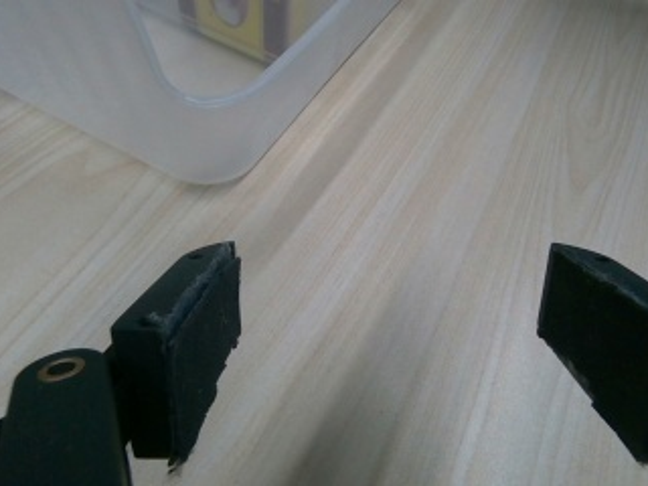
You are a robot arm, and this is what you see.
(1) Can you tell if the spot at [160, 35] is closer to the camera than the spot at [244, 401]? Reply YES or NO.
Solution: NO
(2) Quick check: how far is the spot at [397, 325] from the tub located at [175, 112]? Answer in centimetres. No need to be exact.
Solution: 10 cm
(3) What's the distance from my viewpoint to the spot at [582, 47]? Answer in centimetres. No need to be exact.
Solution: 27 cm
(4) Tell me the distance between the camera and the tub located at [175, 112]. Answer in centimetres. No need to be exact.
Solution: 13 cm
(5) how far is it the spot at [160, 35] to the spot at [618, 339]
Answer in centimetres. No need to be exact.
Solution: 23 cm
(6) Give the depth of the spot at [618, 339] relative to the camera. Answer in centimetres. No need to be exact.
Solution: 7 cm
